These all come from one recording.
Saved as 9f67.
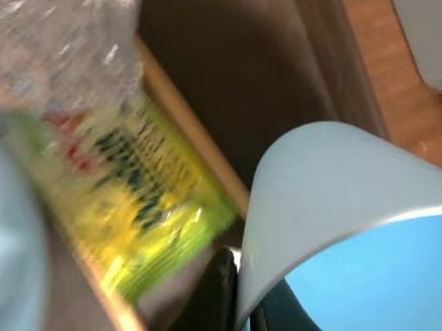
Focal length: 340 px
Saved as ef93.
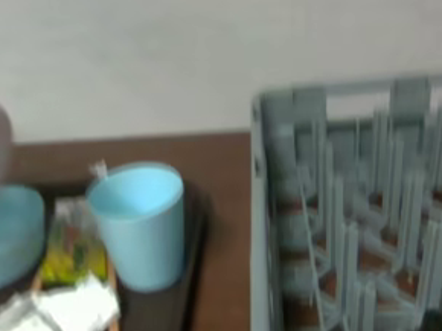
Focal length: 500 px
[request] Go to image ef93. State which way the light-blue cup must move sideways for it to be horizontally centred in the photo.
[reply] right
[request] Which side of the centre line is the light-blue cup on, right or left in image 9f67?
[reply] right
